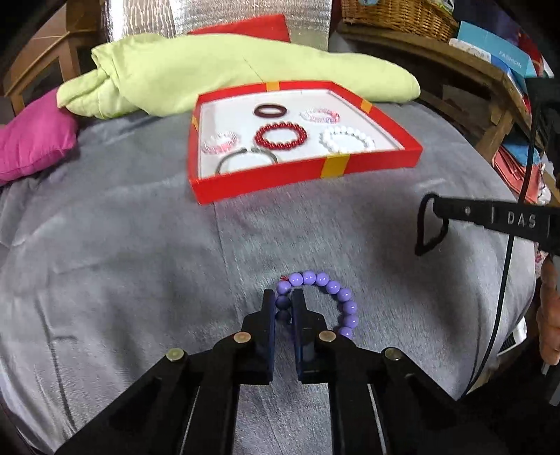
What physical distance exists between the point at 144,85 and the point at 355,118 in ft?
1.226

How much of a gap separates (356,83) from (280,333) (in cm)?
47.7

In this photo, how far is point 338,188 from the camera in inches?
7.72

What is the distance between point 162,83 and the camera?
0.876ft

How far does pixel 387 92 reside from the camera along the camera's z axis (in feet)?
1.193

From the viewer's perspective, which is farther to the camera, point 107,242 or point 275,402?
point 107,242

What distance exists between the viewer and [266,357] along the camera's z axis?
6.7cm

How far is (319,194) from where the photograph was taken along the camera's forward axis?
0.628 feet

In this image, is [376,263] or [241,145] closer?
[376,263]

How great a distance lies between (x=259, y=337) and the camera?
3.01 inches

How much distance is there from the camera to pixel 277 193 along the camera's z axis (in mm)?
192

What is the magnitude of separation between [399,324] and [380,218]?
0.308 feet

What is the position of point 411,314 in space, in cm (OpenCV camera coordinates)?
(9.6, 5.4, 12.8)

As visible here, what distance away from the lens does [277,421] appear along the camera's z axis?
0.096 m

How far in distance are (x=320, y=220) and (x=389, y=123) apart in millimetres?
209

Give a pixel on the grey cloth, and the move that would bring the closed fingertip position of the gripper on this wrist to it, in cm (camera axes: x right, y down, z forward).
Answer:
(123, 263), offset (-13.4, -1.5, 1.7)

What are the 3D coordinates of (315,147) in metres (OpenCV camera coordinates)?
(0.042, -0.108, 0.232)

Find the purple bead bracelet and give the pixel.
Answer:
(329, 298)

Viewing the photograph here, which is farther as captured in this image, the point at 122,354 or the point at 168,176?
the point at 168,176
